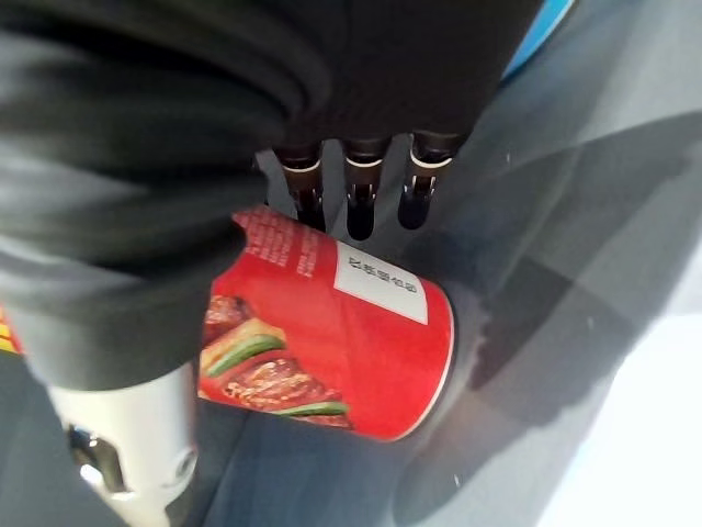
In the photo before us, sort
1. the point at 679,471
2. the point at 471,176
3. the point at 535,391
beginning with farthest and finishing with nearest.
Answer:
the point at 471,176, the point at 535,391, the point at 679,471

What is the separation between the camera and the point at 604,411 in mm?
75

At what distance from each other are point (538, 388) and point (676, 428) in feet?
0.096

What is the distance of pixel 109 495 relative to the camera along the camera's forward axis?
0.068 m

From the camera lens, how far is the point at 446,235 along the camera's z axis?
0.155 metres

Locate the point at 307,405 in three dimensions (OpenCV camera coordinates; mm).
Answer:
(-8, 40, 110)

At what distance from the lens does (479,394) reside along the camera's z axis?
107mm

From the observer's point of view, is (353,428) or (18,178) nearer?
(18,178)

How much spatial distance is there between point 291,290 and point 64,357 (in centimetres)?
5.9

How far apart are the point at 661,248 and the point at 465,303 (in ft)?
0.195

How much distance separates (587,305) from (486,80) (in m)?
0.060

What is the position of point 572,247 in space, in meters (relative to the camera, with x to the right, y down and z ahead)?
(0.067, -0.009, 0.097)

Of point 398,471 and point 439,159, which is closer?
point 439,159

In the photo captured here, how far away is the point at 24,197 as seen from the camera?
0.133 feet

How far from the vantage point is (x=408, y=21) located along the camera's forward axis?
0.051 m

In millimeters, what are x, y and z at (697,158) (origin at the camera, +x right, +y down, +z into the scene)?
(81, -28, 76)

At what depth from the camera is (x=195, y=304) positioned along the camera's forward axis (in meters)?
0.061

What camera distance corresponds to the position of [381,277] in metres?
0.118

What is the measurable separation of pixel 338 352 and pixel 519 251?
0.068 meters

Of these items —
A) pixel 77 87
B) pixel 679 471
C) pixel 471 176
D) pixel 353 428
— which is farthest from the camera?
pixel 471 176

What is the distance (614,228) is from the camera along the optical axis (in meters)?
0.088

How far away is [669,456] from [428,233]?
0.121m
